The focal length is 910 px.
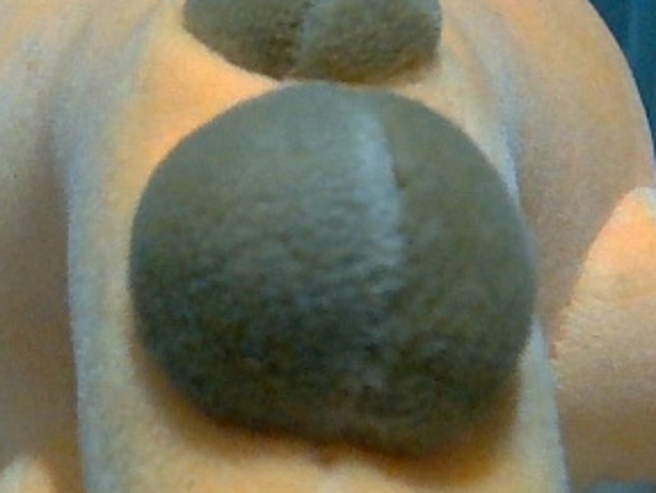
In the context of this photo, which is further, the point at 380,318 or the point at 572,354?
the point at 572,354

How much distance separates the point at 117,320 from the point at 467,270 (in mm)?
23

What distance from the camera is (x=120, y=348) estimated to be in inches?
2.40

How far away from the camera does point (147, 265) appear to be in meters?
0.058

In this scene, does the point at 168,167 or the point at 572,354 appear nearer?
the point at 168,167

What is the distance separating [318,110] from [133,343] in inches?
0.77

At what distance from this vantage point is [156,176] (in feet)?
0.199

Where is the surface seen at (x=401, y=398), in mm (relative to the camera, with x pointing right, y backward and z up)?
(4, -56, -9)

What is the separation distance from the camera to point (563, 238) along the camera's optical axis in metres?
0.121

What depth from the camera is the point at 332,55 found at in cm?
6.6

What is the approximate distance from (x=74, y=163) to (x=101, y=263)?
0.054 ft

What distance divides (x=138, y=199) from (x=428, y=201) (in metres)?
0.020

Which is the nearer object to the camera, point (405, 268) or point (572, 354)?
point (405, 268)

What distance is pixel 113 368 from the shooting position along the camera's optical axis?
0.061 m

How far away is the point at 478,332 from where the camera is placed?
0.057 metres

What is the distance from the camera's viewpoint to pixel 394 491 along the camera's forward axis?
5.6cm

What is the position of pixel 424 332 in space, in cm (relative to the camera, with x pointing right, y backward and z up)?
(0.5, -5.5, -0.5)

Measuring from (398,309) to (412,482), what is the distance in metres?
0.011

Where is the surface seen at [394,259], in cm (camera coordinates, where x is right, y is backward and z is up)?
(0.4, -5.4, -0.1)

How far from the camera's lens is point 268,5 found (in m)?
0.066

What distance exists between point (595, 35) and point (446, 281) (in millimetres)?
91
